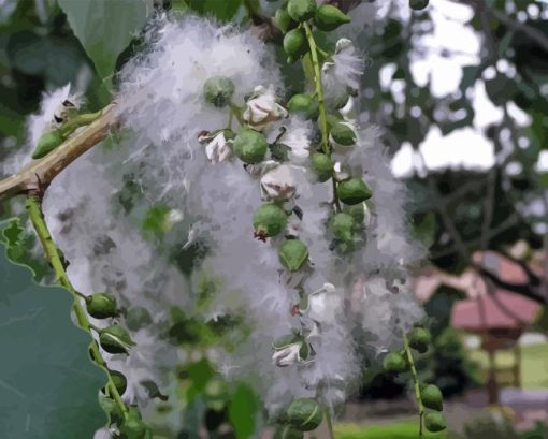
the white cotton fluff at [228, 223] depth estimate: 16.8 in
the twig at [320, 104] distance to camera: 16.0 in
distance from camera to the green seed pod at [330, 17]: 16.3 in
